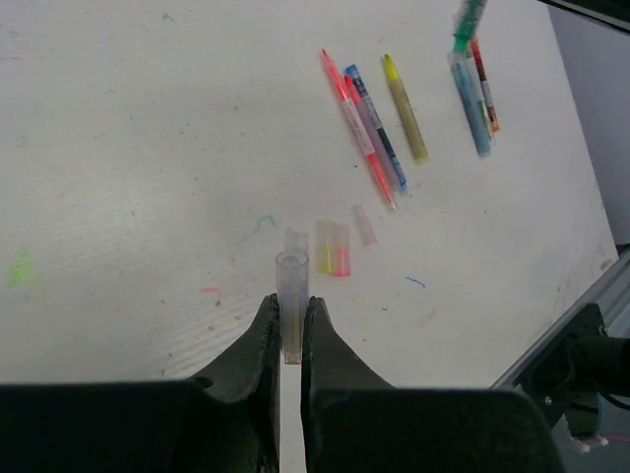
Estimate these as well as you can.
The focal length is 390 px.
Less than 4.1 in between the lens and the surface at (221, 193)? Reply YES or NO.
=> NO
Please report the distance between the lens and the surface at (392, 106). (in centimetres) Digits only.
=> 35.3
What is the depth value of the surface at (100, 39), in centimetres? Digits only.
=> 22.3
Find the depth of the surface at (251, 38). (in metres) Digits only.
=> 0.279
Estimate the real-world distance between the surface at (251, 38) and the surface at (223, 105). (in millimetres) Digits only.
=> 61
